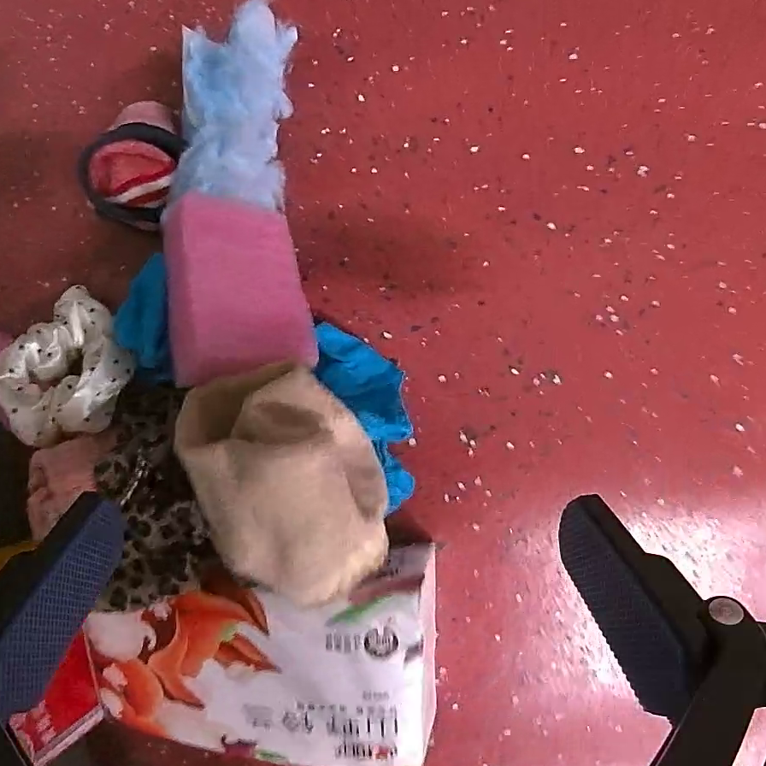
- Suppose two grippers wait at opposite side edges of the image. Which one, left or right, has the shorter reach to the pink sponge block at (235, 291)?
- Left
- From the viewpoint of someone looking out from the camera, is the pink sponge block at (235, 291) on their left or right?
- Left
